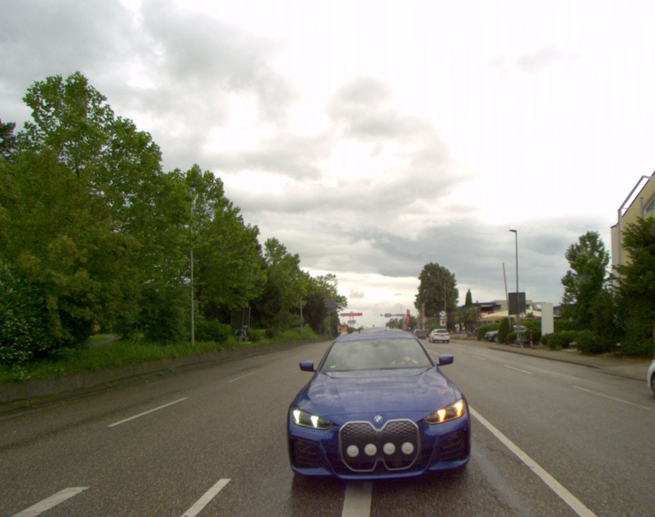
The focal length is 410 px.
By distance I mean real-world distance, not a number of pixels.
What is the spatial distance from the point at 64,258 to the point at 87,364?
3.31 meters

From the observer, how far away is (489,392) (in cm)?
917

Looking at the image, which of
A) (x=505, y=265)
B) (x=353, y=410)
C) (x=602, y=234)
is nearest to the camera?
(x=353, y=410)

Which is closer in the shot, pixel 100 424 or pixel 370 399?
pixel 370 399

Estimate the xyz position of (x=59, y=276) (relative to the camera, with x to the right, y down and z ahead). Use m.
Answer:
(-7.08, 0.63, 12.14)

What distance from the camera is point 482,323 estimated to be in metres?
49.2

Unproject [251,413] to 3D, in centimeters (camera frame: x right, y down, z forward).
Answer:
(-153, 322, 828)

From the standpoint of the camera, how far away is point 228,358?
24.0 m

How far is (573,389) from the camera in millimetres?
9206

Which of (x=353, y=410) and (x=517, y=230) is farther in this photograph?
(x=517, y=230)

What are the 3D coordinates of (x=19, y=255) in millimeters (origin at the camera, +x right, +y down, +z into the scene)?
(-8766, 75, 13365)

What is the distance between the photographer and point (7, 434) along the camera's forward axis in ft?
26.0

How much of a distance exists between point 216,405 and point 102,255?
7199mm

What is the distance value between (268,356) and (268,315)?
10648mm

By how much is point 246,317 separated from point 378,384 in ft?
83.9

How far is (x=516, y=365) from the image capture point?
15.6 m

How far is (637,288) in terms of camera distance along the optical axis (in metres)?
13.8

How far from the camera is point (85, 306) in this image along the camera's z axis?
491 inches

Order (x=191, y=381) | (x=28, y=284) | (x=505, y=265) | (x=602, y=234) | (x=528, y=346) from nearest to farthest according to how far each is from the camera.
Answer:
(x=28, y=284) → (x=191, y=381) → (x=528, y=346) → (x=505, y=265) → (x=602, y=234)

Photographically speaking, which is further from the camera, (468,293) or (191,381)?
(468,293)

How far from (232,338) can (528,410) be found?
21867 mm

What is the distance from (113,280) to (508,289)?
29.7 m

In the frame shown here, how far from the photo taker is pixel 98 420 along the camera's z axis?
864 centimetres
